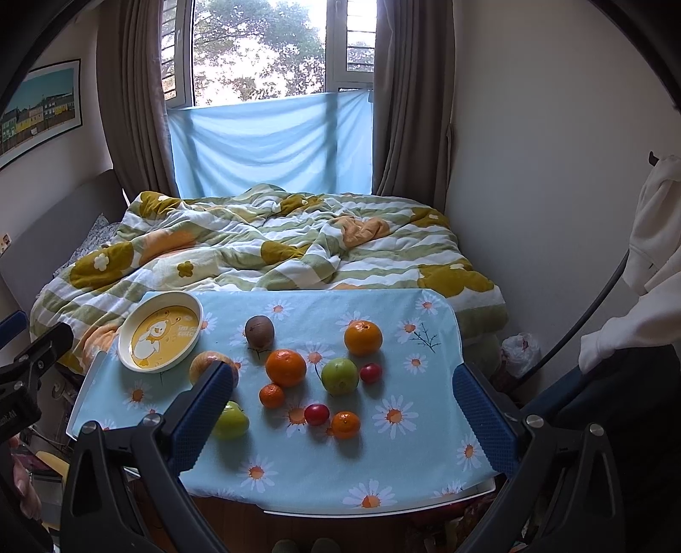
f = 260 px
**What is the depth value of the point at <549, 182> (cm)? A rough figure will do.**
Approximately 57 cm.

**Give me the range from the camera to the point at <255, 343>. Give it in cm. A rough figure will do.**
Approximately 40 cm.

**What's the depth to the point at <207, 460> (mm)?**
Approximately 266 mm.

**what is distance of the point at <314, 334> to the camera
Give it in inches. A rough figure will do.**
Approximately 18 in.

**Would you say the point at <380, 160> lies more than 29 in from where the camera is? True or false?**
True.

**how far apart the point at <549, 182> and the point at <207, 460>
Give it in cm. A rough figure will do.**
Approximately 105 cm.

